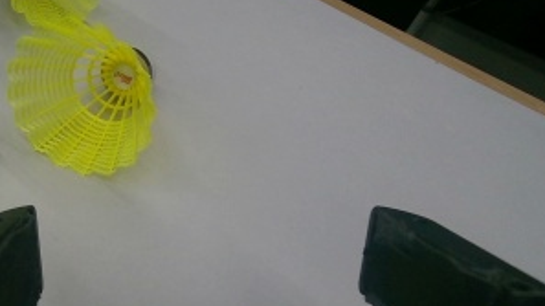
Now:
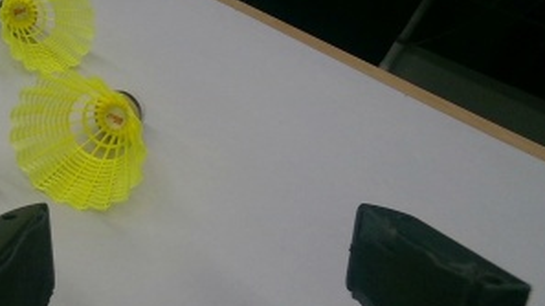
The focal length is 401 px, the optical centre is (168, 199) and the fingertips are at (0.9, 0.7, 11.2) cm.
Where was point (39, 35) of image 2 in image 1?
out of view
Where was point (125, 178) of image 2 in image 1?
[133, 141]
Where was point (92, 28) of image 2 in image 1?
out of view
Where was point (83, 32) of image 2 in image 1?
out of view
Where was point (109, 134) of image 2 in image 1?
[116, 94]
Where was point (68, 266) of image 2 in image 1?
[69, 235]
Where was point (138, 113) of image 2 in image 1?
[149, 72]
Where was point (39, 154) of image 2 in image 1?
[40, 114]
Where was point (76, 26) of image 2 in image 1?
out of view
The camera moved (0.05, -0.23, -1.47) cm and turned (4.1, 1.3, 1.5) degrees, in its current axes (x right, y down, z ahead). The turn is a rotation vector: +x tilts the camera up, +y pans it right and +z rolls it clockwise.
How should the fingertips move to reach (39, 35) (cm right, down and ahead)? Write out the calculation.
Same point in image 1: out of view, so can't triangulate
Depth by eye ≈ 27.5 cm
Right of the camera ≈ -8.9 cm
Down from the camera ≈ -11.4 cm
Offset = (right, down, depth) - fingertips = (-8.9, -11.4, 27.5) - (0.9, 0.7, 11.2) = (-9.8, -12.1, 16.3) cm
Would closing now pinch that exact spot? no
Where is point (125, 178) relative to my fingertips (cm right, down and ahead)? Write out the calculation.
Same point in image 1: (133, 141)
Lens distortion: small
Corrected for the turn = (133, 141) rotated by (-4.1, -1.3, -1.5) degrees = (123, 171)
Parallax in y = 171 - 178 = -7 px, too small to triangulate
Depth by eye ≈ 19.6 cm
Right of the camera = (x - centre x) · depth / focal length = (125 - 168) · 19.6 / 401 = -2.1 cm
Down from the camera = (y - centre y) · depth / focal length = (178 - 199) · 19.6 / 401 = -1.0 cm
Offset = (right, down, depth) - fingertips = (-2.1, -1.0, 19.6) - (0.9, 0.7, 11.2) = (-3.0, -1.7, 8.4) cm
Would closing now pinch that exact spot? no
